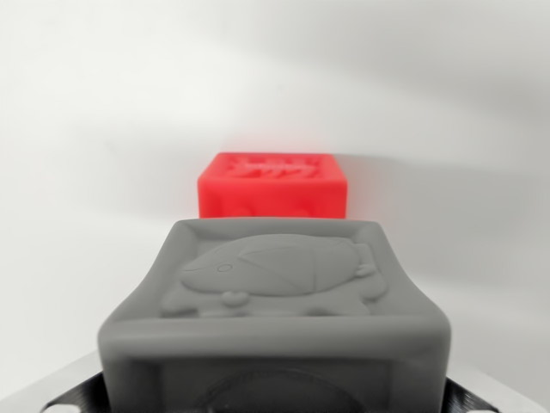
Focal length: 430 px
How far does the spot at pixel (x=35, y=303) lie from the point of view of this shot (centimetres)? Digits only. 23.0
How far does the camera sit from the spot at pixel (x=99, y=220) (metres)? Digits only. 0.217
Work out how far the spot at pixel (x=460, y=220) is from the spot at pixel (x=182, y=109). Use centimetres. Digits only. 14.3
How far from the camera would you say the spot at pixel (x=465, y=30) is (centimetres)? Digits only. 19.1
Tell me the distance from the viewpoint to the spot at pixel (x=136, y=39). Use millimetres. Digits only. 194
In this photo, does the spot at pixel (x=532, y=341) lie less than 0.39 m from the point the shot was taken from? Yes.
